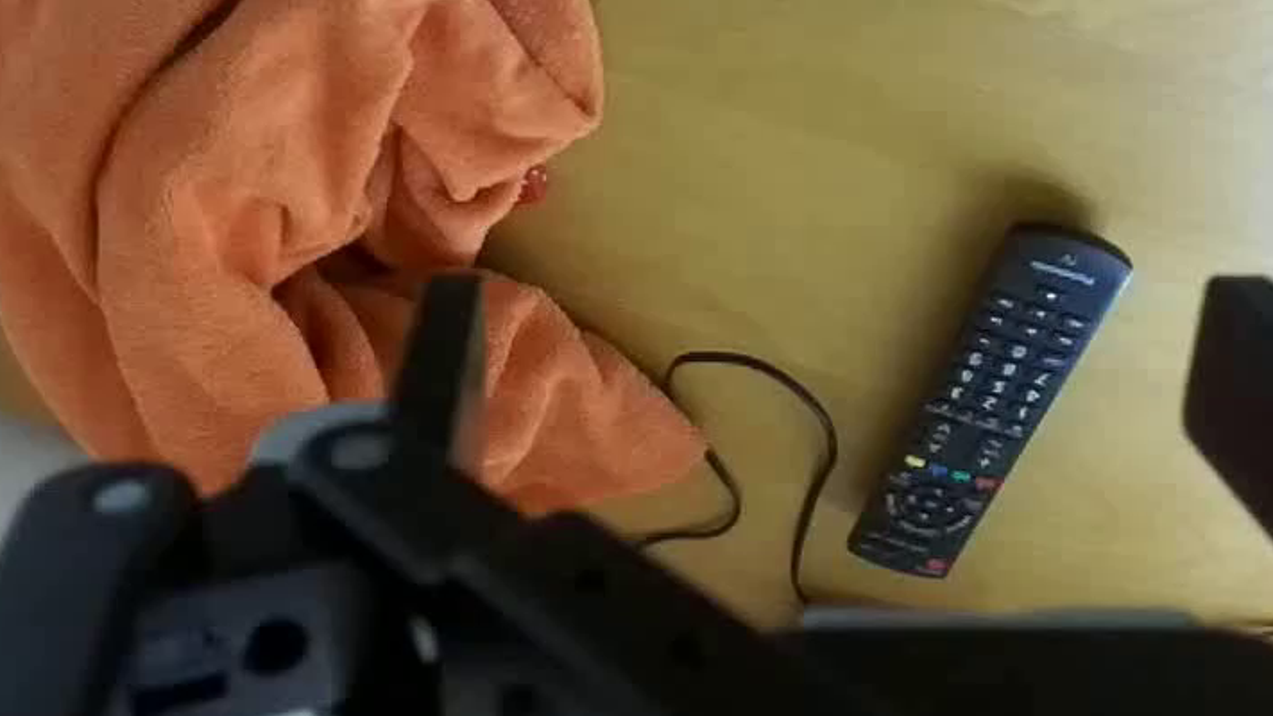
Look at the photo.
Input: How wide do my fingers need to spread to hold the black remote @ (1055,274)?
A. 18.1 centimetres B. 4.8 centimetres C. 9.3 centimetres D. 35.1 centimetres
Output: B. 4.8 centimetres
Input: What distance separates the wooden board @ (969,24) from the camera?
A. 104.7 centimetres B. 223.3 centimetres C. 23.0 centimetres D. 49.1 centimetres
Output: D. 49.1 centimetres
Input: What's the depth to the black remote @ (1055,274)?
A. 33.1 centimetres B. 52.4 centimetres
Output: B. 52.4 centimetres
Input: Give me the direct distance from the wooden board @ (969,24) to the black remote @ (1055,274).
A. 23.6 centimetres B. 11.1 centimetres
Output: B. 11.1 centimetres
